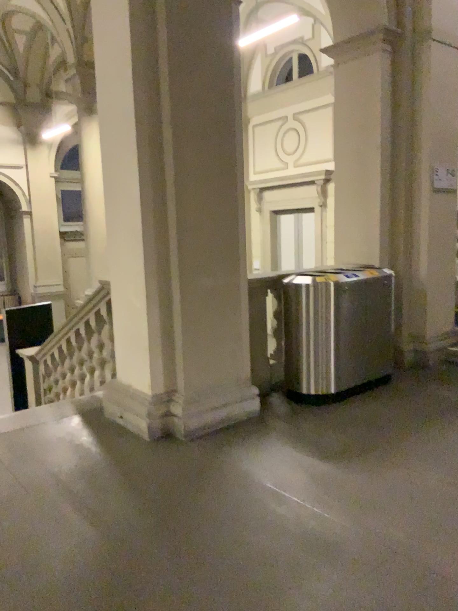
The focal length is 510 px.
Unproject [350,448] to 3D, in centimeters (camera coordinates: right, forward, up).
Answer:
(78, 324, -95)

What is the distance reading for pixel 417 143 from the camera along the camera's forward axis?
487 centimetres

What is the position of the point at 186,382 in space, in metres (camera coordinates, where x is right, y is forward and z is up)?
(-0.29, 3.55, -0.58)

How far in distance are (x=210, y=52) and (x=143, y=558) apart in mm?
3078

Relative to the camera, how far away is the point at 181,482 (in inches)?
113

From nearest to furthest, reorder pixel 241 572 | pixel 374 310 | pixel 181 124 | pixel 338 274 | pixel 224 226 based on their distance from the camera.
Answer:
pixel 241 572
pixel 181 124
pixel 224 226
pixel 338 274
pixel 374 310

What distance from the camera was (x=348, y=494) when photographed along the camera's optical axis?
8.79 feet

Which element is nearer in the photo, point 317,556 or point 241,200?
point 317,556

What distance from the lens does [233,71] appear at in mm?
3703

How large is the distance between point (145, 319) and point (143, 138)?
1.21 meters

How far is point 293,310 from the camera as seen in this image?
4043mm

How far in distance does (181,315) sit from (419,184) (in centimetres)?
286

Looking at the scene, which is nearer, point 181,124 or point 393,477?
point 393,477

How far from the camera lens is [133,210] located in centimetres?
344

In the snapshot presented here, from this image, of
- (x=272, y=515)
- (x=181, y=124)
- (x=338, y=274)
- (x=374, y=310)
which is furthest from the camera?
(x=374, y=310)

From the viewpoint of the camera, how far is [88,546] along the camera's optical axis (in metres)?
2.29

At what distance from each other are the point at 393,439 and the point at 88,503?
1962mm

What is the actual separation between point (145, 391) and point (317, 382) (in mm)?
1326

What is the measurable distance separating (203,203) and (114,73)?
1028mm

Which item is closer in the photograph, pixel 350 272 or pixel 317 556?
pixel 317 556

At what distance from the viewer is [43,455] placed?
3.27 m

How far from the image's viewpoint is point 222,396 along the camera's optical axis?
12.1ft

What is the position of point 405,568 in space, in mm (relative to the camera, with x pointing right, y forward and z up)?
(726, 2082, -1101)
